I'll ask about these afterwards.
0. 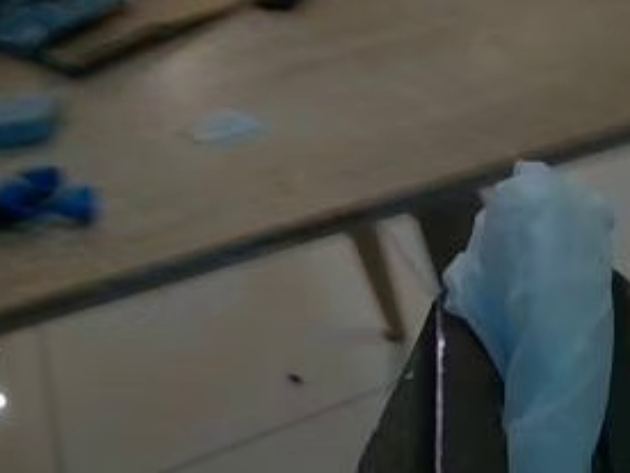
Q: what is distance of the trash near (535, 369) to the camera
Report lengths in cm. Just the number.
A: 7.8
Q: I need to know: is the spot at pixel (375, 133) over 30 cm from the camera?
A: yep
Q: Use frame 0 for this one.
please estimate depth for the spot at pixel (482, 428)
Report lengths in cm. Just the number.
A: 7.7
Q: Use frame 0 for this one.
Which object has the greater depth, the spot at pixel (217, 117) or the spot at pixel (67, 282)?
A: spot at pixel (217, 117)
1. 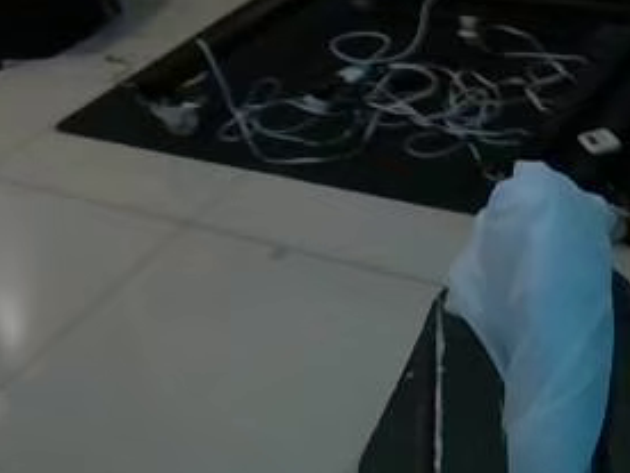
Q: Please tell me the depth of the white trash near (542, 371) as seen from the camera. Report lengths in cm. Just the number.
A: 7.6
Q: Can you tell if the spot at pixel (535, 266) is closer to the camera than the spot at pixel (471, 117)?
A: yep
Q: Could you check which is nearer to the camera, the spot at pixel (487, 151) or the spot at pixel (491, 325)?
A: spot at pixel (491, 325)
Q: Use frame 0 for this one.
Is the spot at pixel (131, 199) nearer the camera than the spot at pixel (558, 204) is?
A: nope
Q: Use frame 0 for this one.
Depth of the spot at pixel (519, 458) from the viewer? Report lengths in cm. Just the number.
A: 7.4
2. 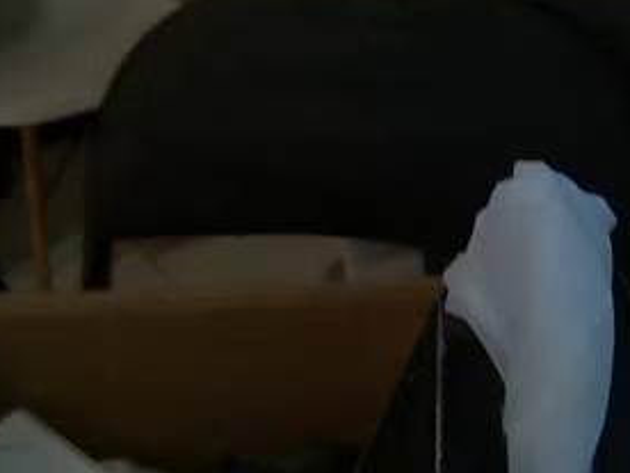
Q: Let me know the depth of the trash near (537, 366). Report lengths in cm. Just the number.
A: 7.5
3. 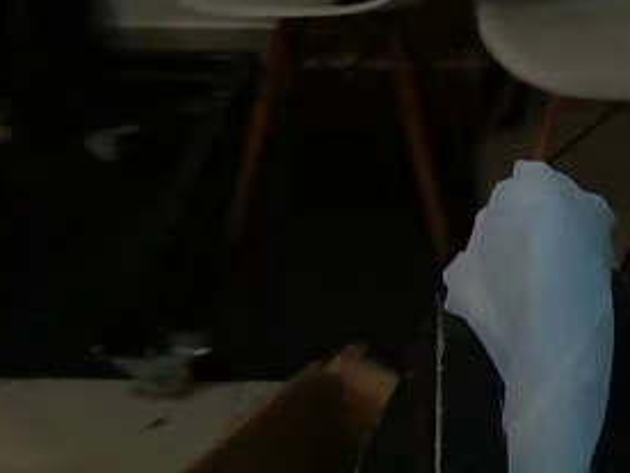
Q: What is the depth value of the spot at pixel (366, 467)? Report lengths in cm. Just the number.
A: 8.1
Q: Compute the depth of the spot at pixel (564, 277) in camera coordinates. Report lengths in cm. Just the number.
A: 7.8
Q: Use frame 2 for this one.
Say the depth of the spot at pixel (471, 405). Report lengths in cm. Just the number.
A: 7.6
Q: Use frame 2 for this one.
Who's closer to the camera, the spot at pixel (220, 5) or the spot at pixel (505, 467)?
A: spot at pixel (505, 467)
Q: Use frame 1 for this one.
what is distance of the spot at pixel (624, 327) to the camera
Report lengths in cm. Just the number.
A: 8.1
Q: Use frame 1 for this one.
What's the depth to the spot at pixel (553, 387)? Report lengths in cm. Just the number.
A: 7.5
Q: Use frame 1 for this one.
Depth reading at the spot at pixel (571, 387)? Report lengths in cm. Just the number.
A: 7.5
